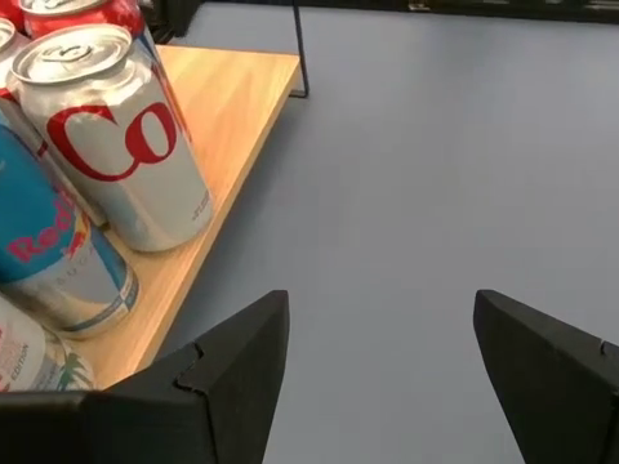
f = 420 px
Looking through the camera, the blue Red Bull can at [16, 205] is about 176 millimeters away.
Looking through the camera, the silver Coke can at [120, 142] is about 211 millimeters away.
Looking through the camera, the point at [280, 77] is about 394 millimeters away.
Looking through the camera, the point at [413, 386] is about 250 millimeters away.
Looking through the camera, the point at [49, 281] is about 202 millimeters away.
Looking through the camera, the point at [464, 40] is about 485 millimeters away.
